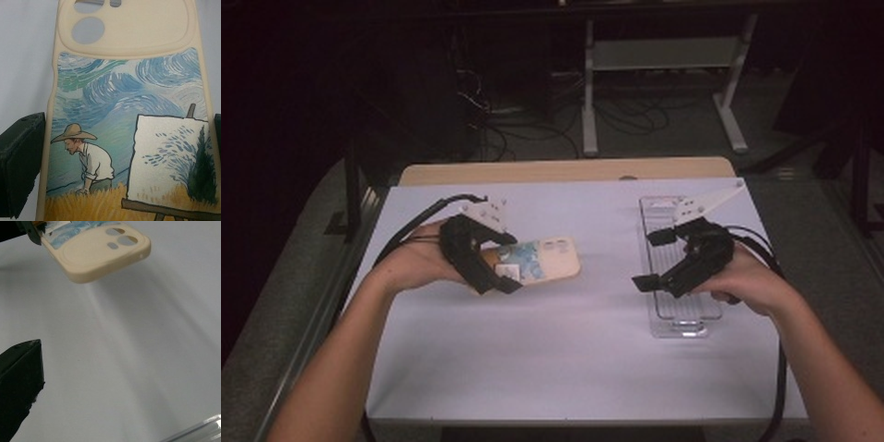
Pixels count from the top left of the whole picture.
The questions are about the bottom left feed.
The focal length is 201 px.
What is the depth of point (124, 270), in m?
0.366
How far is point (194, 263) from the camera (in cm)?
34.5
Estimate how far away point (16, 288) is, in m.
0.389
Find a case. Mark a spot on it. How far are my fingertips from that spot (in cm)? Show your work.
Where the fingertips would meet: pixel (132, 342), depth ~ 11.2 cm
Case: pixel (99, 249), depth ~ 17.4 cm
Ahead = object depth - fingertip depth = 17.4 - 11.2 = 6.2 cm
Right of the fingertips ~ -2.3 cm
Down from the fingertips ~ -7.8 cm
Total distance = sqrt(ahead**2 + right**2 + down**2) = sqrt(6.2**2 + (-2.3)**2 + (-7.8)**2) = 10.2 cm
